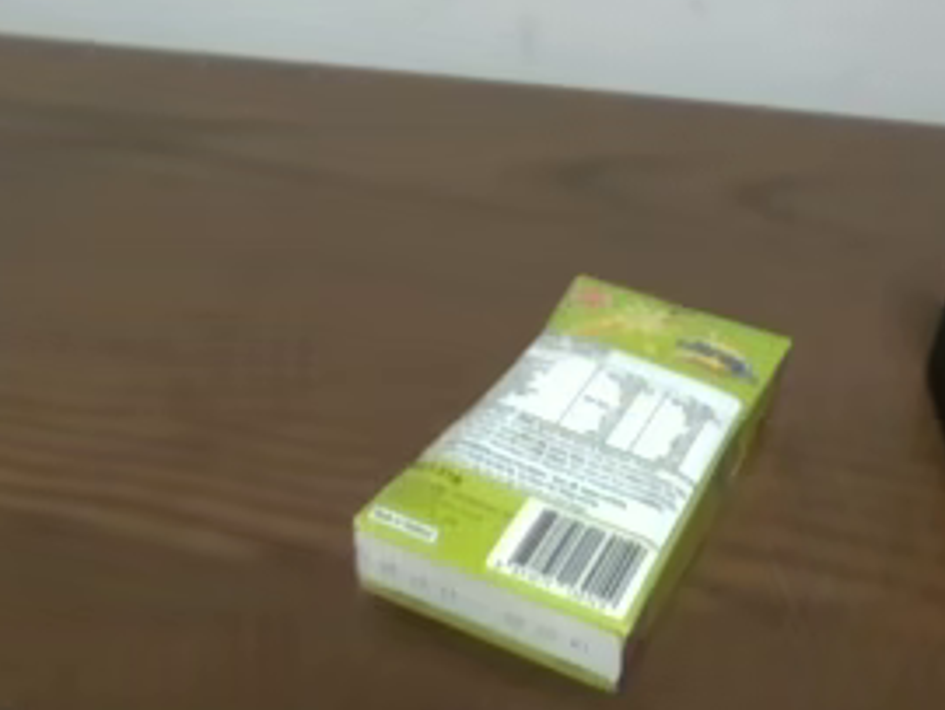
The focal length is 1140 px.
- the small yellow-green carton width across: 0.073 metres
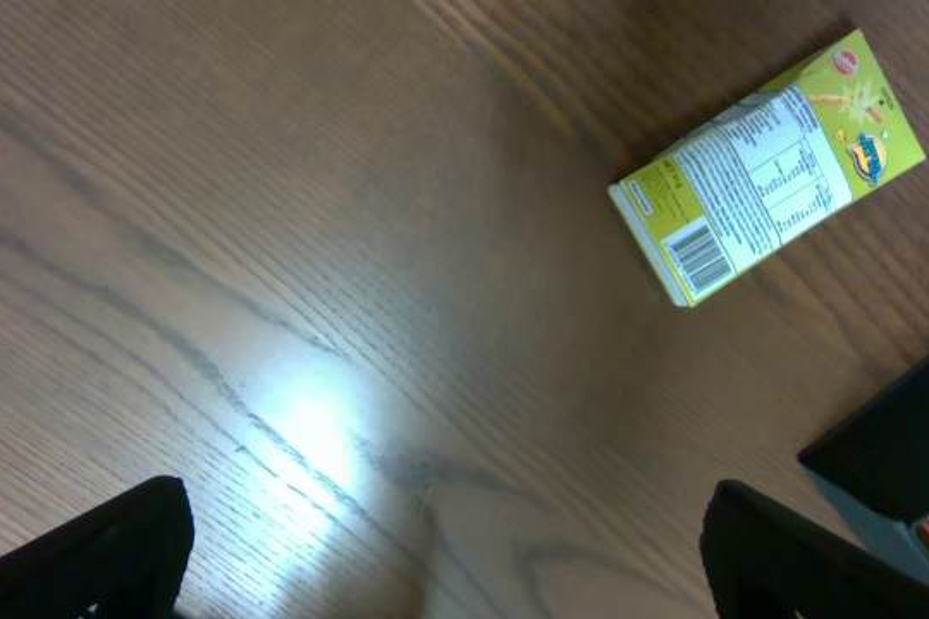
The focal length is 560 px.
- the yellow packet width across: 0.075 metres
